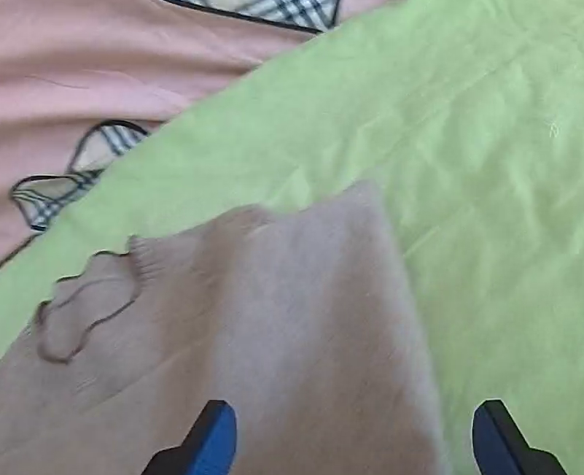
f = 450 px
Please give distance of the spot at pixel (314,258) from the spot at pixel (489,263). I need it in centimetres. 7.9 centimeters
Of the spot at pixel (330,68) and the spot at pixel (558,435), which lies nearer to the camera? the spot at pixel (558,435)
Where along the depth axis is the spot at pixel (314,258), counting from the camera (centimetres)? 20.6 centimeters
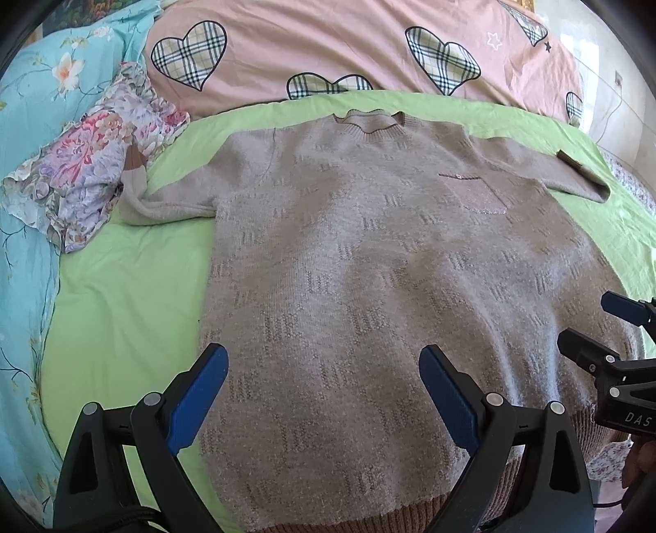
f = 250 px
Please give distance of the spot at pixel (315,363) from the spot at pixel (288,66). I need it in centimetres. 58.1 centimeters
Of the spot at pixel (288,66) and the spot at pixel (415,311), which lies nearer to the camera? the spot at pixel (415,311)
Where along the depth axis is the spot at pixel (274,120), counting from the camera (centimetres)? 43.2 centimeters
